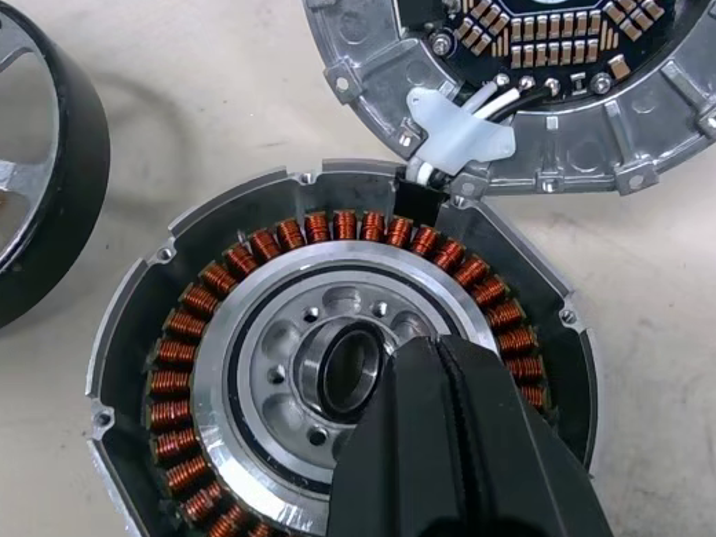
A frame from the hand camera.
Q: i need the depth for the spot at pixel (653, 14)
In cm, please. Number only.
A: 9.8
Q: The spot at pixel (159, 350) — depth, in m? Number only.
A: 0.108
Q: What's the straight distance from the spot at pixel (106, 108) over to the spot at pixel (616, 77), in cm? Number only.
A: 14.0
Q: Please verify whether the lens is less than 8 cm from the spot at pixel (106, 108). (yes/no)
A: no
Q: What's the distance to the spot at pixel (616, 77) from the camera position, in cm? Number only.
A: 10.4
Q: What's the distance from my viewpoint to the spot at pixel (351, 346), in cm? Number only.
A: 10.9
